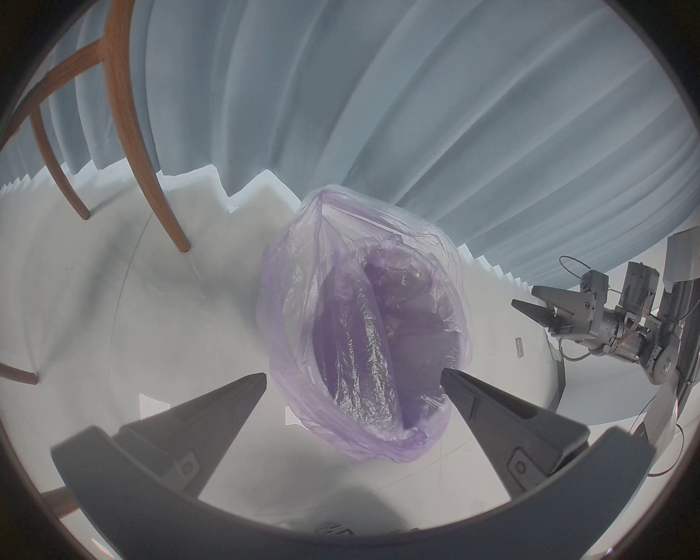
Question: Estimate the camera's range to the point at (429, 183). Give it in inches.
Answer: Approximately 18.1 in.

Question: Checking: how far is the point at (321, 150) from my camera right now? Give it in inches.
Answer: Around 13.0 in.

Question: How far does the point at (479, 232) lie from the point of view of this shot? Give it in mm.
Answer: That's 575 mm.

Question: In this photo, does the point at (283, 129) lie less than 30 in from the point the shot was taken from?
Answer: yes

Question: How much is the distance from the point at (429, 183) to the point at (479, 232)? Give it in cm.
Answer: My estimate is 28.1 cm.

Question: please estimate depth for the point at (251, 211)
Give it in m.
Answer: Roughly 0.418 m.

